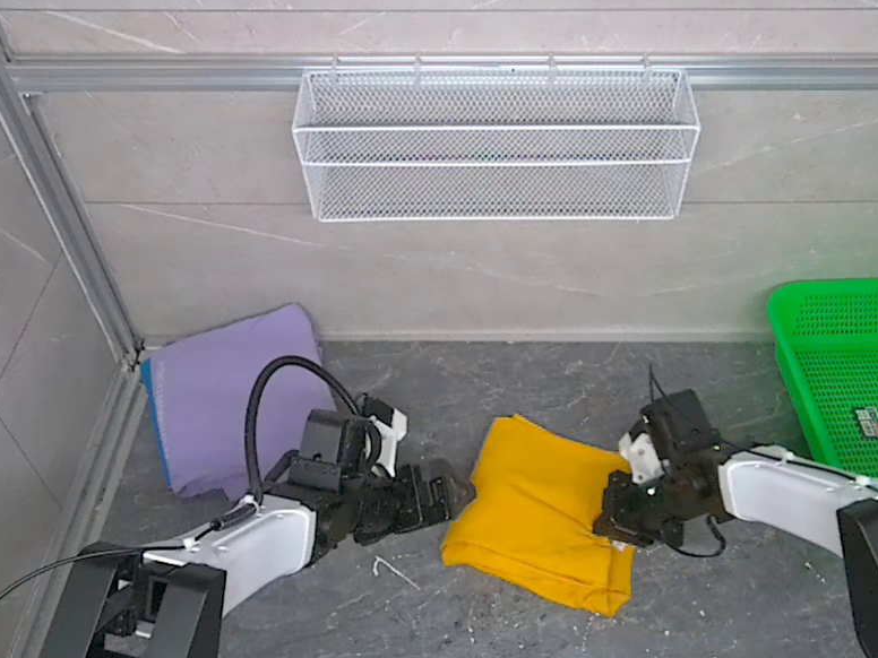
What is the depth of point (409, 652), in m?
0.925
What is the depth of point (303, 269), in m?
1.161
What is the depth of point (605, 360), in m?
1.216
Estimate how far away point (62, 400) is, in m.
1.087
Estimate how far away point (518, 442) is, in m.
1.075
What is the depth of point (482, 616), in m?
0.952
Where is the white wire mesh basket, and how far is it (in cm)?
(363, 154), 90.0 cm
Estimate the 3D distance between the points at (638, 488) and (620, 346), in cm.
36.4
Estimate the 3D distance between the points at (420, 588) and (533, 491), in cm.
18.2
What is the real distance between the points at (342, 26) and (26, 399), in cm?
58.2
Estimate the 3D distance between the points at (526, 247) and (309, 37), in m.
0.390
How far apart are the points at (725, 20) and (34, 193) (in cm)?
84.9
